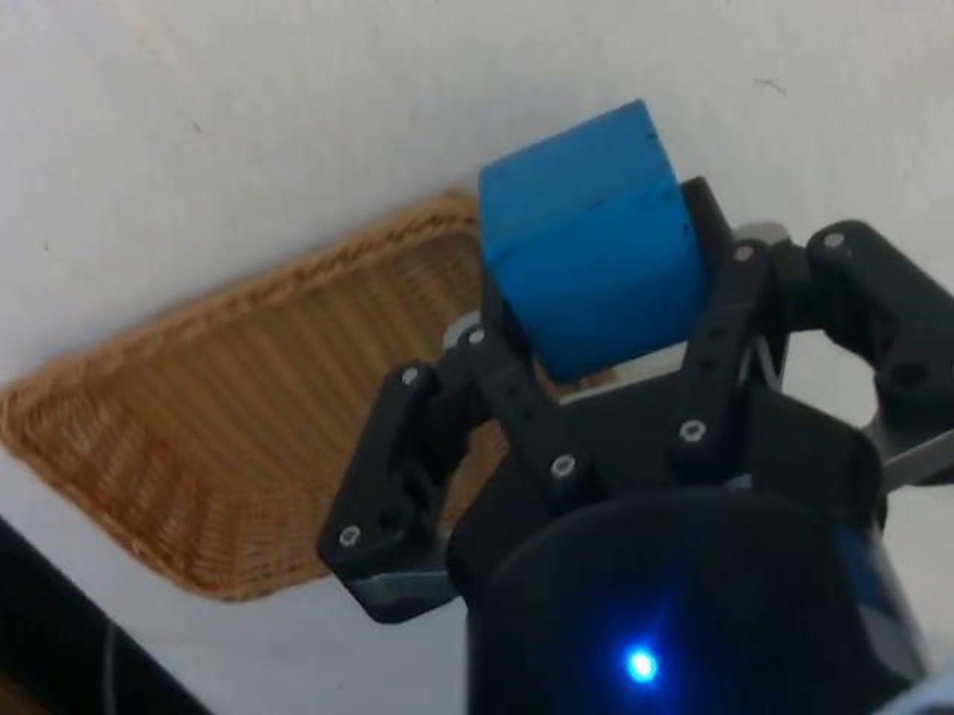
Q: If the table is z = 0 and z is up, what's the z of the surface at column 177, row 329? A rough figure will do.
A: 6 centimetres
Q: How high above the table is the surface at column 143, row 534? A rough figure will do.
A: 6 centimetres
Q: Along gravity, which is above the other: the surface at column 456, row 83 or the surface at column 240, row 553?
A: the surface at column 240, row 553
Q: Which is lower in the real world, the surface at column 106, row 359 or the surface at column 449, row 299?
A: the surface at column 449, row 299
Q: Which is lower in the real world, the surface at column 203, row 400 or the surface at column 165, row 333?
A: the surface at column 203, row 400
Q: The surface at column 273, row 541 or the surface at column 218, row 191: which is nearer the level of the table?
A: the surface at column 218, row 191
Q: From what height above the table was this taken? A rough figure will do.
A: 39 centimetres
